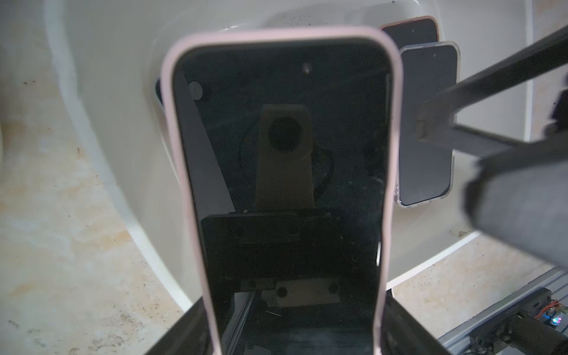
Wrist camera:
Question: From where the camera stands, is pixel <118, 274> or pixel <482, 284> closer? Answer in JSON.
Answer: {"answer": "pixel <118, 274>"}

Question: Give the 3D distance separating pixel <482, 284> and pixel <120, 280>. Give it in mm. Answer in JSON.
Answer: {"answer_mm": 535}

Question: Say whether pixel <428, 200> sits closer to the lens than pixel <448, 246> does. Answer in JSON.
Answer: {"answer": false}

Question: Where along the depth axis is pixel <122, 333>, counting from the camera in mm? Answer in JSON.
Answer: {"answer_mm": 205}

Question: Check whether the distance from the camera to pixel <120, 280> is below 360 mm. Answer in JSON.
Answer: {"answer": true}

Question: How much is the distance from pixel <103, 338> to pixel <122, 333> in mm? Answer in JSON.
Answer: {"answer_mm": 16}

